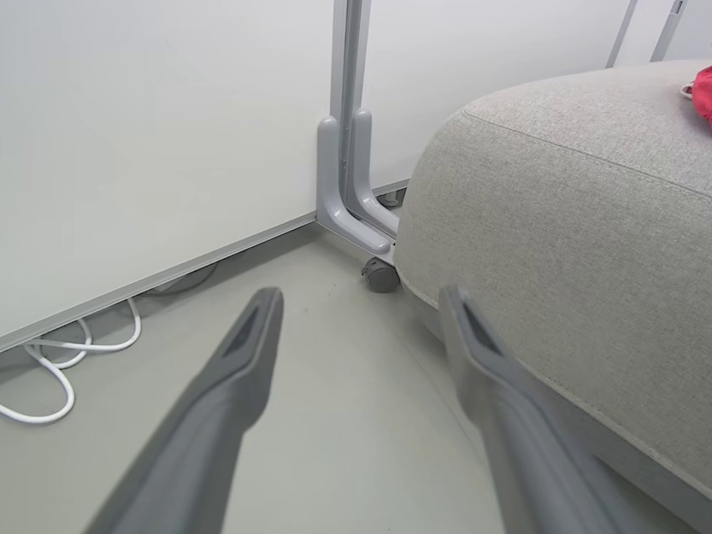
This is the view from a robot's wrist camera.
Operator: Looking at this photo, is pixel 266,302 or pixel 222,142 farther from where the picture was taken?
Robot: pixel 222,142
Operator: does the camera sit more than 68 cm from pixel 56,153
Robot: no
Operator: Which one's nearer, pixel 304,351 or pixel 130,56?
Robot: pixel 130,56
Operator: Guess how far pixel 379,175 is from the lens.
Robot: 82.8 cm
